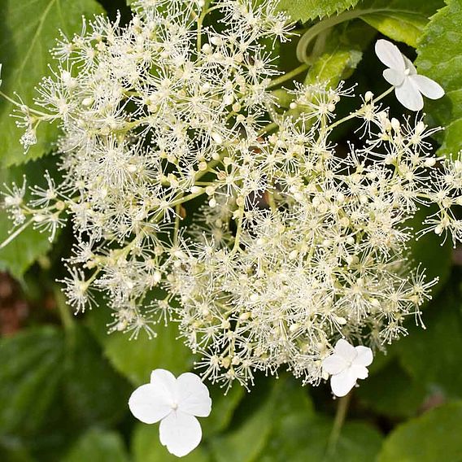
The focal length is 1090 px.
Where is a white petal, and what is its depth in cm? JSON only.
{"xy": [193, 395], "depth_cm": 35.6}
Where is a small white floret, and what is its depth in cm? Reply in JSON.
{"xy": [173, 408], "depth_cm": 35.8}
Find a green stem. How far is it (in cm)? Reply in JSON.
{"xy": [337, 424], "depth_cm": 53.1}
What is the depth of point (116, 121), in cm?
35.3
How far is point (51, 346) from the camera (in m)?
0.577
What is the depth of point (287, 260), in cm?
35.4
